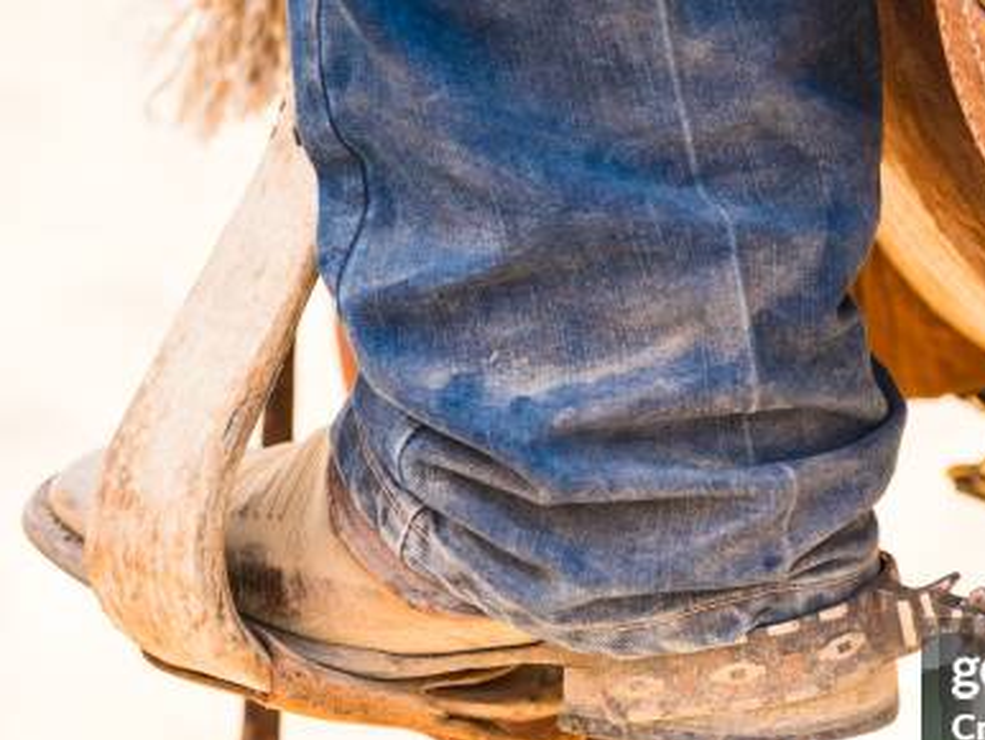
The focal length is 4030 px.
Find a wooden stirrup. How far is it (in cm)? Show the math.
Position in the image: (202, 435)
Opposite edges: (151, 654), (284, 113)
Size in pixels = √((284 - 151)² + (654 - 113)²) = 557 px
Real size ≈ 18.1 cm
Depth = focal length × real size / size in pixels = 4030 × 18.1 / 557 = 131.0 cm
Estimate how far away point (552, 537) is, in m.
1.235
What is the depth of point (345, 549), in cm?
130.4
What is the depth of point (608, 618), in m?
1.253
